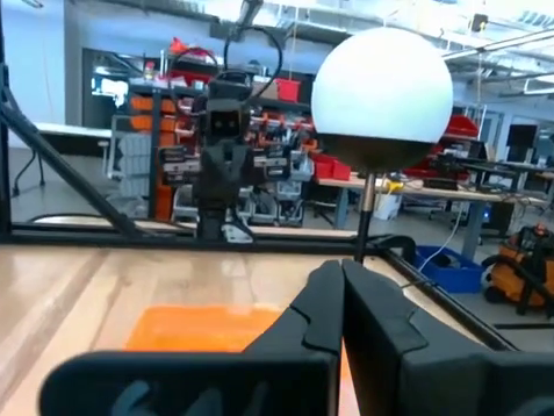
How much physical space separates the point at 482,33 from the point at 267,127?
4022 mm

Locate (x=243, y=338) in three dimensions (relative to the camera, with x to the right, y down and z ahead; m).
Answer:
(-0.040, 0.157, 0.456)

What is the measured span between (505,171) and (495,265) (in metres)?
1.368

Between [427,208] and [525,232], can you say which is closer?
[525,232]

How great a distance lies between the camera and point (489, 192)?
117.88 inches

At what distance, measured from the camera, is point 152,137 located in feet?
8.696

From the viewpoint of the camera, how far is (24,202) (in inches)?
121.04

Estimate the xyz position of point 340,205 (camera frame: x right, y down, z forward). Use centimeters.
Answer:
(47.1, -2.1, 273.3)

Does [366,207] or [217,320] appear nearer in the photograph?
[217,320]

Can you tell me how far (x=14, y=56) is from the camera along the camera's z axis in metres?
4.377

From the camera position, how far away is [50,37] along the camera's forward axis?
4410 mm

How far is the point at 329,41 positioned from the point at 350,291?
5.271 m

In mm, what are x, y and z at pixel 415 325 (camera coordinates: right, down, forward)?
(25, 21, 65)

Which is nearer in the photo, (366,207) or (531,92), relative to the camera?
(366,207)

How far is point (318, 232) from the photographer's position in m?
0.894

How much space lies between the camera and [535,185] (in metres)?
4.644

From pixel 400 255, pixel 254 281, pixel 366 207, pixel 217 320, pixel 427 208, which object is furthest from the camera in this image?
pixel 427 208

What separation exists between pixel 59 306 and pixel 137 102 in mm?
2425

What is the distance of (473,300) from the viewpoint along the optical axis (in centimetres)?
266.0

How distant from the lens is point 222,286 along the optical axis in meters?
0.598

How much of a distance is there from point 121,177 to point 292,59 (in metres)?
2.981

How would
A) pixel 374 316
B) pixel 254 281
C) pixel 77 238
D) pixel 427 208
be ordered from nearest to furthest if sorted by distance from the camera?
pixel 374 316, pixel 254 281, pixel 77 238, pixel 427 208

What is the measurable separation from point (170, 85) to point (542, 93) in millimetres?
5051
